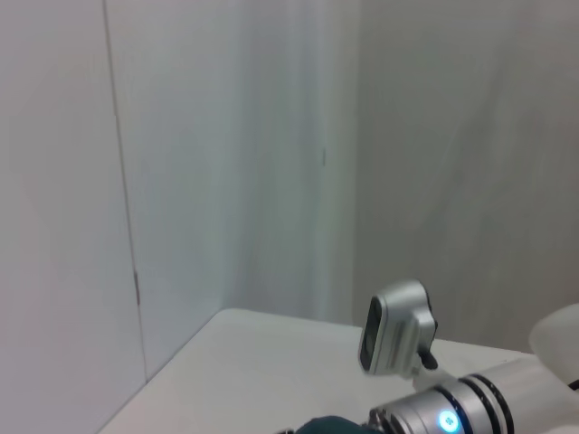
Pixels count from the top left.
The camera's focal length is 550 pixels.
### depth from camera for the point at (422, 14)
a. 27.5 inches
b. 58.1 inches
b.

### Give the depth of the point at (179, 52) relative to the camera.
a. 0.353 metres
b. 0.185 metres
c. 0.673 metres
c.

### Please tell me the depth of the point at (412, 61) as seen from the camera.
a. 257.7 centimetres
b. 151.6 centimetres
b.

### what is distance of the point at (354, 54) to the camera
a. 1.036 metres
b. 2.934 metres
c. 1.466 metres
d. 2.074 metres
c.

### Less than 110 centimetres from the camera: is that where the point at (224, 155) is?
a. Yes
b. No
a.

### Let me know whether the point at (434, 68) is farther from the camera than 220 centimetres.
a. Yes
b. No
b.

